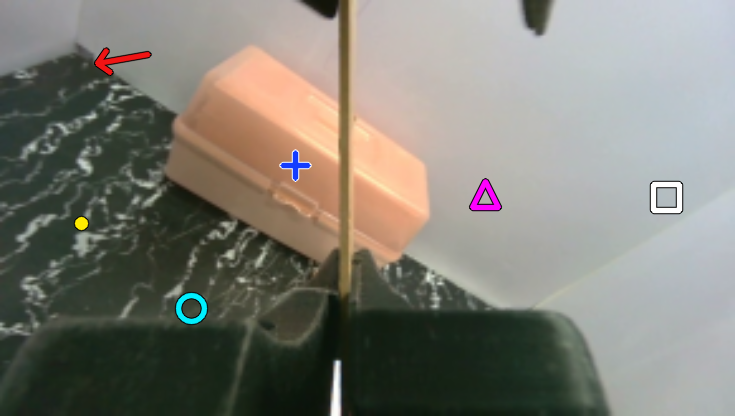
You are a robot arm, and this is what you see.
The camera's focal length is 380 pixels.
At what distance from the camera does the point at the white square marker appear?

Maybe 775 millimetres.

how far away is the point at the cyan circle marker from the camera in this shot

The camera is 501 millimetres from the point at the cyan circle marker.

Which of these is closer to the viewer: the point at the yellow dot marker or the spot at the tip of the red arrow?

The point at the yellow dot marker.

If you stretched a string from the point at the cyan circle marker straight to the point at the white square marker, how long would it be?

Roughly 916 millimetres.

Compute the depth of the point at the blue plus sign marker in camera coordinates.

That's 574 millimetres.

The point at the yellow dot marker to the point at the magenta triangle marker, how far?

About 714 millimetres, straight-line.

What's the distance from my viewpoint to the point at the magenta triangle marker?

Looks like 817 millimetres.

